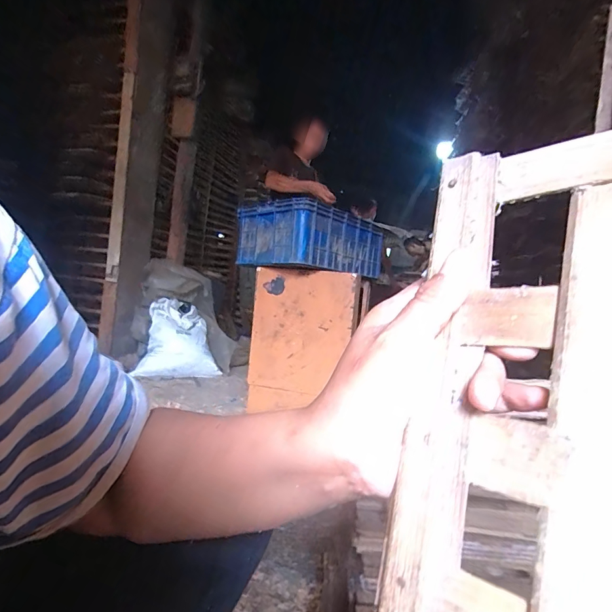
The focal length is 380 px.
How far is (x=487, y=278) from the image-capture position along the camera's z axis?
7.74 inches

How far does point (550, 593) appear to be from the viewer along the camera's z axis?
13.9 centimetres

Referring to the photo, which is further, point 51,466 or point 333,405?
point 51,466

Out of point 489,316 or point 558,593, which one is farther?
point 489,316

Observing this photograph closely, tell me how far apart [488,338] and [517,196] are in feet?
0.246

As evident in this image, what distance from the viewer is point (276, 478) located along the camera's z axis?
8.21 inches

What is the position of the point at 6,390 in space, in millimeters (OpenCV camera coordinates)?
(-164, 46, 210)

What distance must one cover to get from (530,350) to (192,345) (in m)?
2.473

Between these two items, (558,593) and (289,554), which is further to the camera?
(289,554)

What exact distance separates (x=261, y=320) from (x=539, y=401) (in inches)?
57.10

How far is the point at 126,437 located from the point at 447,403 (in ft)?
0.705

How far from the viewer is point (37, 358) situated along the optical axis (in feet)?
0.714

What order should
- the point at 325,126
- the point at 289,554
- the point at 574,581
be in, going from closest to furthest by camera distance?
the point at 574,581 → the point at 289,554 → the point at 325,126

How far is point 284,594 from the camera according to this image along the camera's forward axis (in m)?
0.757

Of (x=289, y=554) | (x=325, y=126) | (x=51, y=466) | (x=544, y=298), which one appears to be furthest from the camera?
(x=325, y=126)

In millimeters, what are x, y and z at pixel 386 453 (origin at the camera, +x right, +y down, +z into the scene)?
(39, 71, 185)

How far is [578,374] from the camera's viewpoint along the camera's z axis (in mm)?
154

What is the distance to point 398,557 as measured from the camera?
176 mm

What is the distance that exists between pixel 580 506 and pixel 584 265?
96 mm

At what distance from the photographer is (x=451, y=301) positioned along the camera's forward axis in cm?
18.5

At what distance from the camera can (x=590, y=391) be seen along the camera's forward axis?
15.0cm

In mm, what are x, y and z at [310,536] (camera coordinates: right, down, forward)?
(12, 549, 912)
